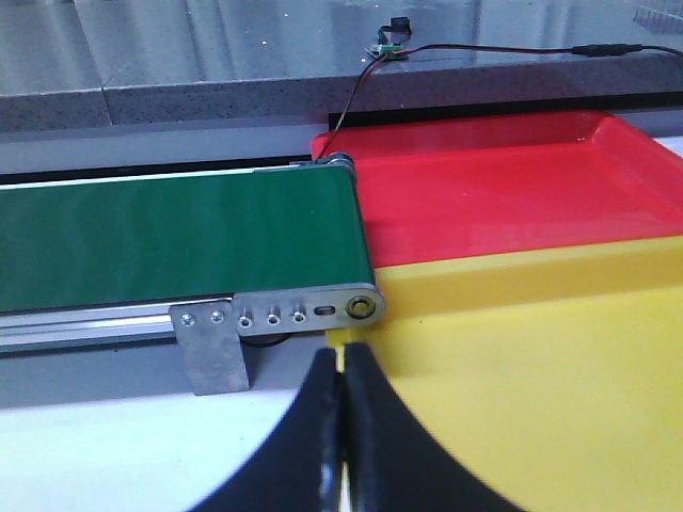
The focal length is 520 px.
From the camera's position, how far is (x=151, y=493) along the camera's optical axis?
0.264m

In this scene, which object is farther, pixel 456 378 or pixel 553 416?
pixel 456 378

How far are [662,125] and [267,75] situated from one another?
0.441m

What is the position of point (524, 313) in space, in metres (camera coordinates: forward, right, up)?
(0.354, 0.125, -0.047)

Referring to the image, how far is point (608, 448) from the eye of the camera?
26.8cm

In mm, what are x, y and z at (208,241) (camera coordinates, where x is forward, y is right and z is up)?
(326, -80, 1)

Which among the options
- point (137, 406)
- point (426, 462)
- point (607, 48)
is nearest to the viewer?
point (426, 462)

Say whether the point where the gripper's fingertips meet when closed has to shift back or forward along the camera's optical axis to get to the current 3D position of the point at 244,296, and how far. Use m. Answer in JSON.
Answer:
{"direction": "forward", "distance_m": 0.163}

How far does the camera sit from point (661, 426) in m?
0.278

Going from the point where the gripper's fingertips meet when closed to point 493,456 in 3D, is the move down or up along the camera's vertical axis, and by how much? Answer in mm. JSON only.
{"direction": "down", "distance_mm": 76}

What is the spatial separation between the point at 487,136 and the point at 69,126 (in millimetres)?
435

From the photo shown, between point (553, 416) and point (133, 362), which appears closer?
point (553, 416)

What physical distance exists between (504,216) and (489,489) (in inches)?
16.73

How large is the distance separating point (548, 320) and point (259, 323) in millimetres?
191

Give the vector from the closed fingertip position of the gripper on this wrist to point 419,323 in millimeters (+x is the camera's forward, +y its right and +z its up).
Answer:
(235, 52, -22)

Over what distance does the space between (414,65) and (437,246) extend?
0.213 meters

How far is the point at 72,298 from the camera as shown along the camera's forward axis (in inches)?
11.18

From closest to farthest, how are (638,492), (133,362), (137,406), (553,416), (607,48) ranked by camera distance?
(638,492) < (553,416) < (137,406) < (133,362) < (607,48)

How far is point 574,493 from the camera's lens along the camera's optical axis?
0.820 feet

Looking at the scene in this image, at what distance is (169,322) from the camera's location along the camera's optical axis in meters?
0.284

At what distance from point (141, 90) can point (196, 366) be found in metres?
0.331

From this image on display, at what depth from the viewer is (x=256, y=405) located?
12.04 inches

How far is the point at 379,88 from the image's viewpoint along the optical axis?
53.2 cm

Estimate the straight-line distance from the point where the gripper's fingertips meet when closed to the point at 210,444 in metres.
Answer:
0.199

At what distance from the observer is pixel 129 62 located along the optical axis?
1.966 feet

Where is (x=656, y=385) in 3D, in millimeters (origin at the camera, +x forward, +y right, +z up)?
(300, 180, -80)

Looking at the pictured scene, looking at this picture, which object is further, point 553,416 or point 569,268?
point 569,268
